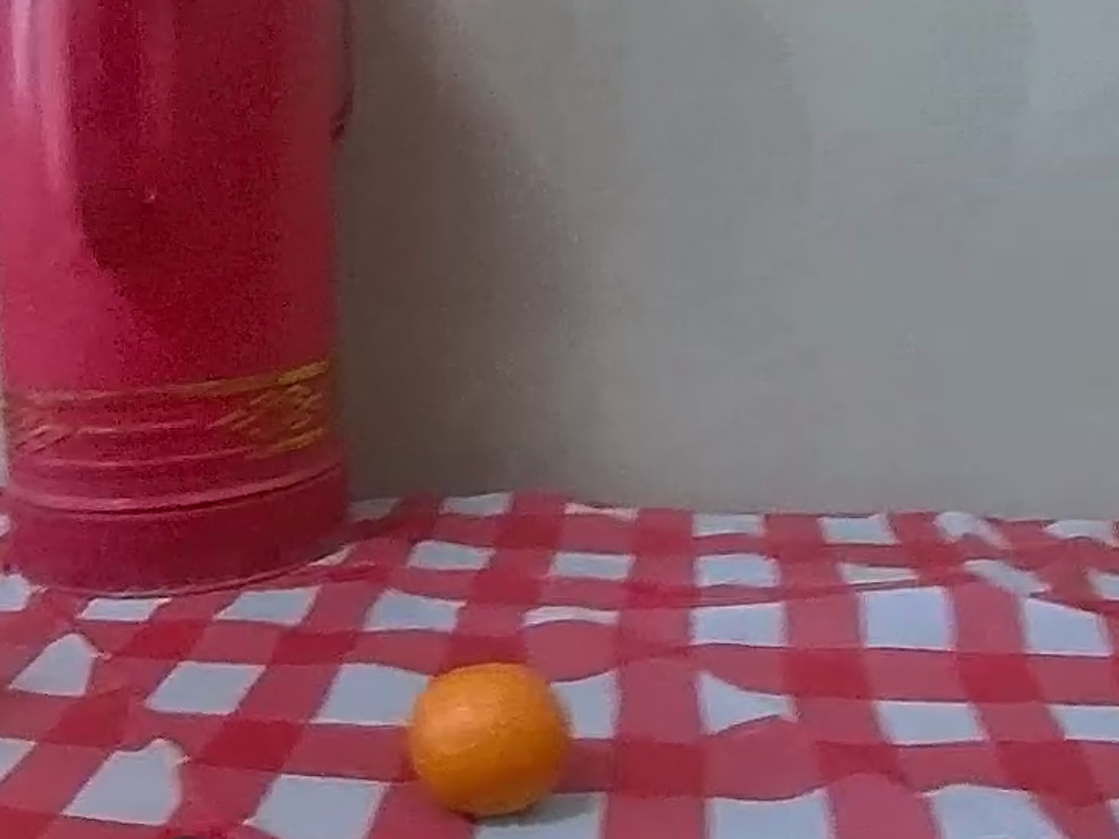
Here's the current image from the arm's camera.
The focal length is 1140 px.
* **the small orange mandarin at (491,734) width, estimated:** 3.8 centimeters
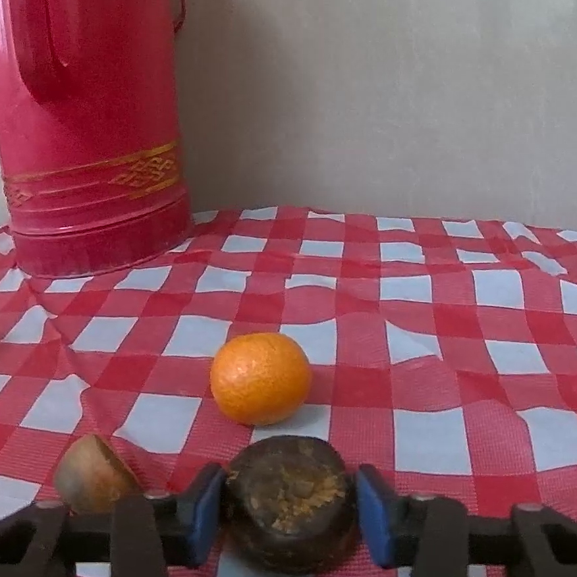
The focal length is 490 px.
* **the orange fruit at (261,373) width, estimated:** 3.8 centimeters
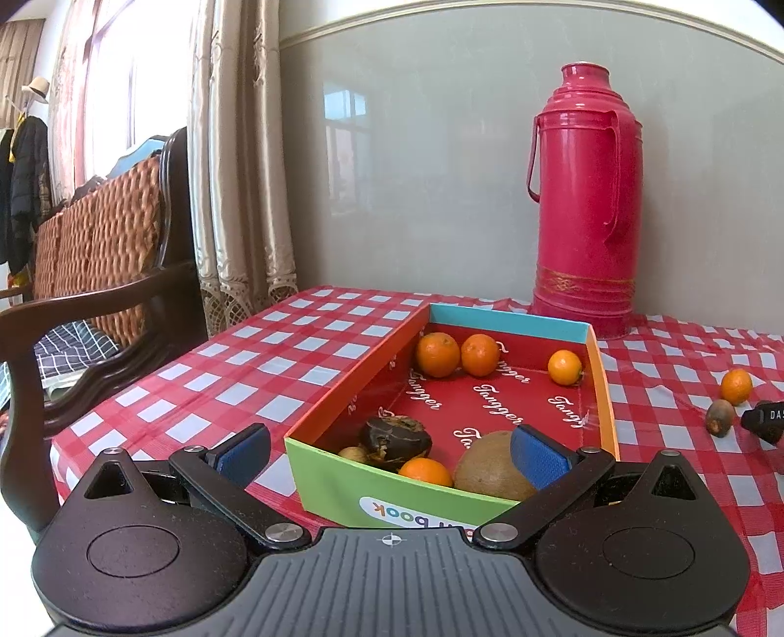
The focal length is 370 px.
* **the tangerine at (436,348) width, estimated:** 4.0 centimeters
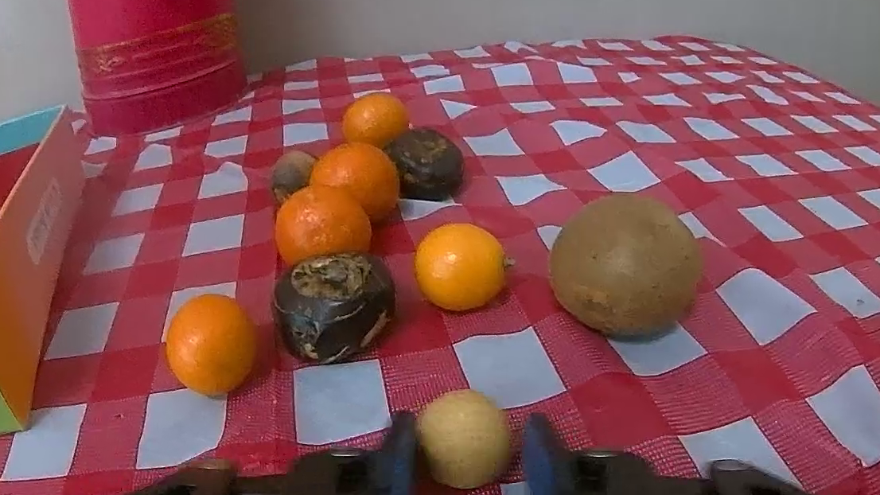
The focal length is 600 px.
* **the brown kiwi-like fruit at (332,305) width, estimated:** 4.2 centimeters
